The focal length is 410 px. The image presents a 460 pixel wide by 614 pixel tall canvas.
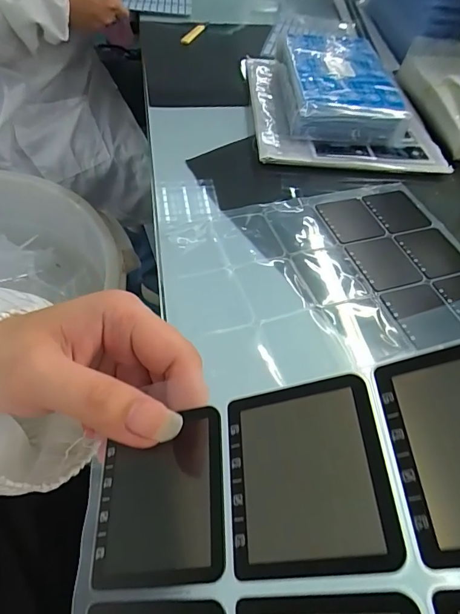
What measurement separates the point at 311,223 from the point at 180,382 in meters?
0.26

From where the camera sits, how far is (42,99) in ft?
2.55

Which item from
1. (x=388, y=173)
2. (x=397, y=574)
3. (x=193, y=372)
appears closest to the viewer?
(x=397, y=574)

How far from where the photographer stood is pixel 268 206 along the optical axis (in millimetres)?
396

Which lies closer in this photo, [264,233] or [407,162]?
[264,233]

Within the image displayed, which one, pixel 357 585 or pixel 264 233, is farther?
pixel 264 233

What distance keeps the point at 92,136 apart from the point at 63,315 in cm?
70.3

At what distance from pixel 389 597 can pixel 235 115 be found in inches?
20.48

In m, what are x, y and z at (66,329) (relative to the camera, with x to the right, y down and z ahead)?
(-0.069, 0.010, 0.173)

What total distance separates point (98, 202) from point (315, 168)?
1.812 feet

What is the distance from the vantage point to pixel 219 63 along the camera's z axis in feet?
3.46

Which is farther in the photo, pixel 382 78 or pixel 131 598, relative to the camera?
pixel 382 78

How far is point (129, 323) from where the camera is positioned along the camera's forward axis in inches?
6.87

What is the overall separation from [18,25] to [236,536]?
739 millimetres

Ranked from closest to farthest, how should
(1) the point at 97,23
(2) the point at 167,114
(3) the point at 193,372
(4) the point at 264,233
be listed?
(3) the point at 193,372
(4) the point at 264,233
(2) the point at 167,114
(1) the point at 97,23

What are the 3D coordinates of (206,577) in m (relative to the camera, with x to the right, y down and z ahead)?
(-0.007, 0.083, 0.126)

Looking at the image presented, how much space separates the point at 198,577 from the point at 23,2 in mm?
738

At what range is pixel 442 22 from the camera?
55.0cm

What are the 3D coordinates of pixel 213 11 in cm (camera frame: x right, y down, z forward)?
(-3.8, -69.2, 96.2)

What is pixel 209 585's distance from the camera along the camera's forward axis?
124 mm

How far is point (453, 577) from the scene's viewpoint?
99 millimetres

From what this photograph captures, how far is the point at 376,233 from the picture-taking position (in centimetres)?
38.8

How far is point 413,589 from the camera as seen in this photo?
0.334 feet
